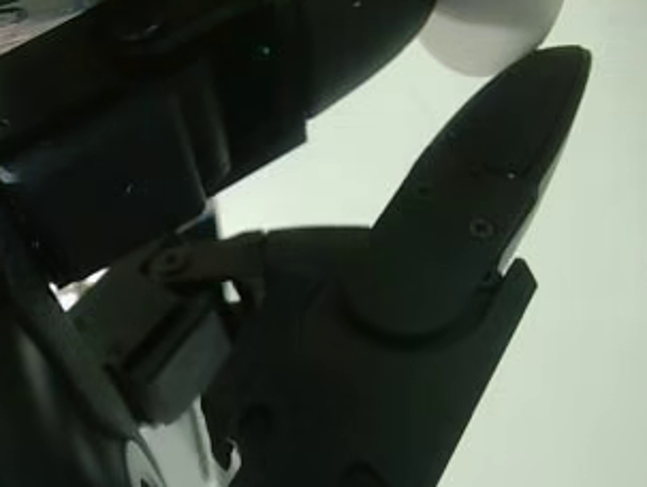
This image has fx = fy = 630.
Which is closer to where the photo was taken from, the surface at (603, 453) or the surface at (620, 84)?
the surface at (620, 84)
Compare the surface at (551, 385) with the surface at (633, 148): which one is closer to the camera?
the surface at (633, 148)
Work out how far the surface at (622, 347) is from the surface at (556, 270). In metres, please.
roughly 0.025 m
Along the viewing direction, how far away is the surface at (590, 470), in metres?
roughly 0.196 m
Give me the depth of the surface at (622, 347). In metres, please.
roughly 0.173 m
Looking at this photo, what's the depth of the surface at (556, 270), in metres?
roughly 0.185 m
Estimate the true distance between the surface at (620, 84) and the surface at (590, 470). In metres, please.
roughly 0.107 m
